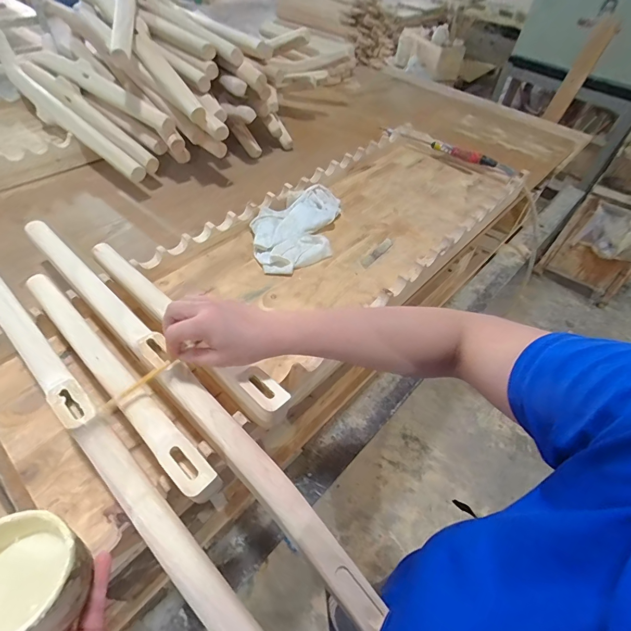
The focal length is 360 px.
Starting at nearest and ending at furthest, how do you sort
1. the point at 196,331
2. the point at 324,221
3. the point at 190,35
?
the point at 196,331 → the point at 324,221 → the point at 190,35

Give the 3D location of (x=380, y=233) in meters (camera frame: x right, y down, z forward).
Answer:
(0.133, -0.169, 0.746)

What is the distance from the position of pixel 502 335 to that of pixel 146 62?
0.922m

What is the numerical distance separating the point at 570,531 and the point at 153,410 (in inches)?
14.51

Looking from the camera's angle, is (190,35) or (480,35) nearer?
(190,35)

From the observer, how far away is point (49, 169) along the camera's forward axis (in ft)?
2.734

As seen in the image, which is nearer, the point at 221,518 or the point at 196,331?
the point at 196,331

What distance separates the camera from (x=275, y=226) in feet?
2.304

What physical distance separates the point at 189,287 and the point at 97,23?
817 millimetres

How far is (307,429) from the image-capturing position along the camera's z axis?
0.665m

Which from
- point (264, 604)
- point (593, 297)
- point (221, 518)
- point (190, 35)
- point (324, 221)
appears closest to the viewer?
point (221, 518)

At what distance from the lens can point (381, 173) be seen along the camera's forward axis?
2.943 feet

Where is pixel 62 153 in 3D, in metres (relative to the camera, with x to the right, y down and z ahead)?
(-0.580, -0.371, 0.833)

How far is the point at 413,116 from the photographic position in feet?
3.996

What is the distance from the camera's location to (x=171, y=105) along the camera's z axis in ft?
2.569

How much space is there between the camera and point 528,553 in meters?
0.217

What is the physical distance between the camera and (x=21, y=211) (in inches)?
29.72

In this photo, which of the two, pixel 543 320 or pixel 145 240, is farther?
pixel 543 320

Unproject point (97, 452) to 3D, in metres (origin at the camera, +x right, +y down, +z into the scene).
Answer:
(-0.218, 0.137, 0.364)

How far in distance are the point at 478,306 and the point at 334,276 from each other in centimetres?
46.0

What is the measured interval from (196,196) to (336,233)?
35.4cm

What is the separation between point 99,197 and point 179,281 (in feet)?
1.210

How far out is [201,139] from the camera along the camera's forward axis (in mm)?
801
